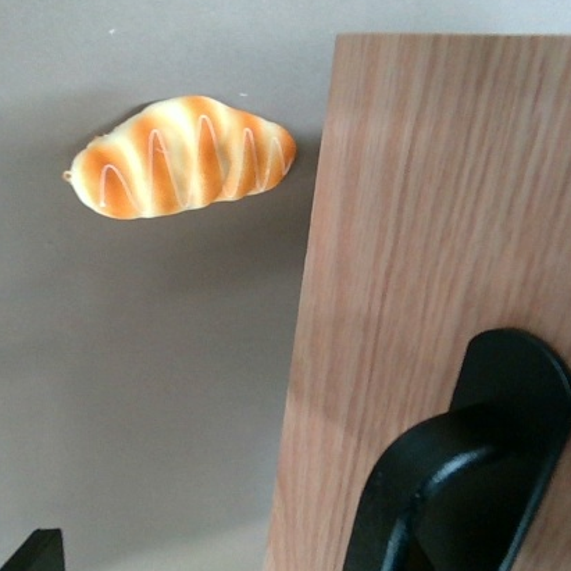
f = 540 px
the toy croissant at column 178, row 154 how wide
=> approximately 0.060 meters
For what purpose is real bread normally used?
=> Bread is normally eaten as food.
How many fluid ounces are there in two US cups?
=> Two US cups contain 16 US fluid ounces.
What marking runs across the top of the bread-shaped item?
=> Thin white zigzag lines.
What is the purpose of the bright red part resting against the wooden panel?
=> That part is black, not red.
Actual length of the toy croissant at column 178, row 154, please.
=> approximately 0.133 meters
